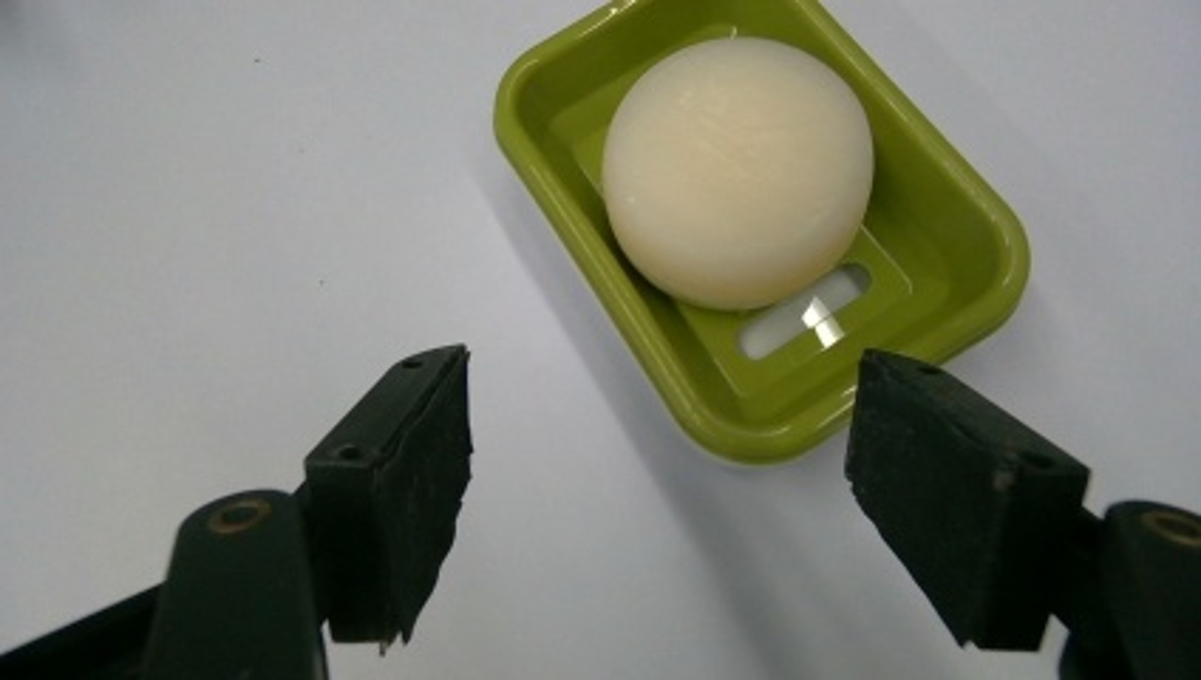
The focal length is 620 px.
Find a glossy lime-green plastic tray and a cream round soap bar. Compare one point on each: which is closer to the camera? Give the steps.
Glossy lime-green plastic tray: at (938, 250), depth ~ 16.5 cm
Cream round soap bar: at (735, 174), depth ~ 14.4 cm
Comparison: 14.4 < 16.5
Answer: cream round soap bar
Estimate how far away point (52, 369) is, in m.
0.204
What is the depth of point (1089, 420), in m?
0.159
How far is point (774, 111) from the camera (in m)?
0.146
